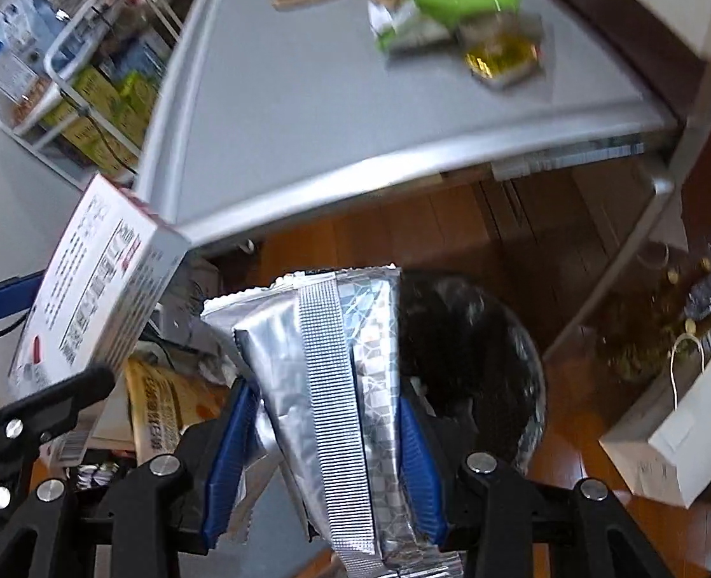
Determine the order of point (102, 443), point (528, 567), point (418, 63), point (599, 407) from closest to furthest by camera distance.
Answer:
point (528, 567) → point (418, 63) → point (102, 443) → point (599, 407)

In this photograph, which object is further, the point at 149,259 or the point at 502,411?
the point at 502,411

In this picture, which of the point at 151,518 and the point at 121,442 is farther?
the point at 121,442

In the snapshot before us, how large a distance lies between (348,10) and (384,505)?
38.8 centimetres

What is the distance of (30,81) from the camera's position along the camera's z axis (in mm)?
442

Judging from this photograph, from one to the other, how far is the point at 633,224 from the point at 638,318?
1.862 feet

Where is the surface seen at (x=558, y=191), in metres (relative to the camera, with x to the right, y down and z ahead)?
(0.241, -0.114, 0.409)

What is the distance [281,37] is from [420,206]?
2.450 feet

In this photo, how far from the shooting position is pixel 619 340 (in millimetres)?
719

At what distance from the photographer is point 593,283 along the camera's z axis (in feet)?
1.22

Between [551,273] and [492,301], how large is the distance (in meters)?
0.21

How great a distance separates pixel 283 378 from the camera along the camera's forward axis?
4.02 inches

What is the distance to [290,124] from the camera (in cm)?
25.9

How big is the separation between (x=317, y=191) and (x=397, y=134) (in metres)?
0.06

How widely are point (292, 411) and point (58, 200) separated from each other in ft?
2.67

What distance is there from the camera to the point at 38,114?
0.47 meters

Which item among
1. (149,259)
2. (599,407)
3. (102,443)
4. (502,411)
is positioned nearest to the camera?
(149,259)

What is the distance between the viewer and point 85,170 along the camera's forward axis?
2.146 feet

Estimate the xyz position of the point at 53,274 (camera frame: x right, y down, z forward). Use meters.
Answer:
(-0.141, -0.008, 0.144)

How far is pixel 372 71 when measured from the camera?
0.26m

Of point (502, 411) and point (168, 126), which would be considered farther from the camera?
point (502, 411)

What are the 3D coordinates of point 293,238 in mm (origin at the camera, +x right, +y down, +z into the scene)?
(-176, -146, 1104)

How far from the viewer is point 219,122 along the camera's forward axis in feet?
0.95
